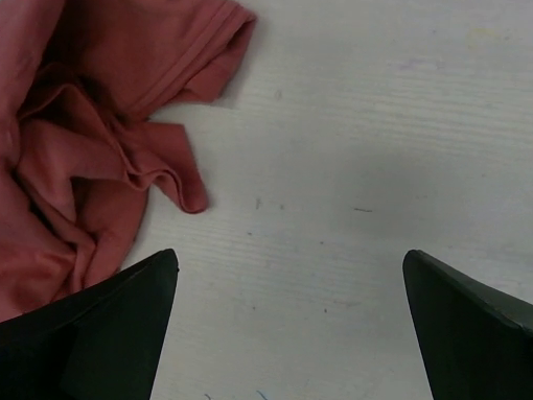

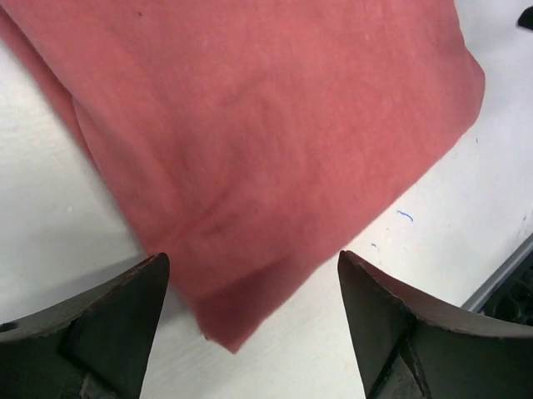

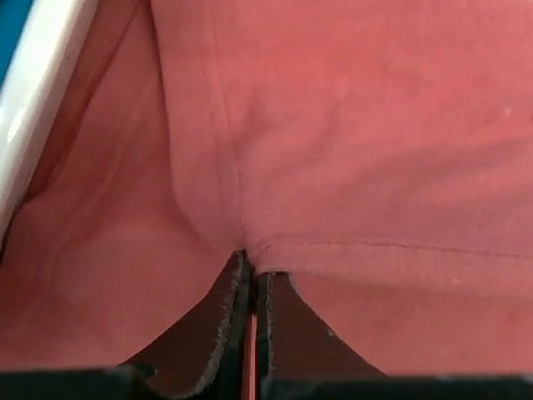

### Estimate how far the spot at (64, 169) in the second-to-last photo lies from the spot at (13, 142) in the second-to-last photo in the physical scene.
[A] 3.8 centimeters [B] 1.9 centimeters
B

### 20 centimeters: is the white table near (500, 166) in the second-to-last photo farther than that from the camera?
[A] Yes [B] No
A

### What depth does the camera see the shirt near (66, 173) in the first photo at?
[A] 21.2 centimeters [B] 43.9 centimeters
A

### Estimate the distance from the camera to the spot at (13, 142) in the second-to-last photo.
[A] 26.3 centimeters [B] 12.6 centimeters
B

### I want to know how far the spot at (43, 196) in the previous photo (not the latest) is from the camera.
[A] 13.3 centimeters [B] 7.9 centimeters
A

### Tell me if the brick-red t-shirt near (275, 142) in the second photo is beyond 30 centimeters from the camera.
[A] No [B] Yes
A

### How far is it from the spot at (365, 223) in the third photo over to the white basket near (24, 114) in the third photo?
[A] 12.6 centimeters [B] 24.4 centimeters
A

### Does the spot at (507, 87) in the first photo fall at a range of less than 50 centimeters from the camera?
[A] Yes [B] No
A

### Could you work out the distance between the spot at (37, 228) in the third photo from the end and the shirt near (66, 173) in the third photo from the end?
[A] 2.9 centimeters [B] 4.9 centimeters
B

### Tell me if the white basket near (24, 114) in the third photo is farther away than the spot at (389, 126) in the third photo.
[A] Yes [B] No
B

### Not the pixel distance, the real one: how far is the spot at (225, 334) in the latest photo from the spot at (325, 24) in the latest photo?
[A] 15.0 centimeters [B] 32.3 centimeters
A

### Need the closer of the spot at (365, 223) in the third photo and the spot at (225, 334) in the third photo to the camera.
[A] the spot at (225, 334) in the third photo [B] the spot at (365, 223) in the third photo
A

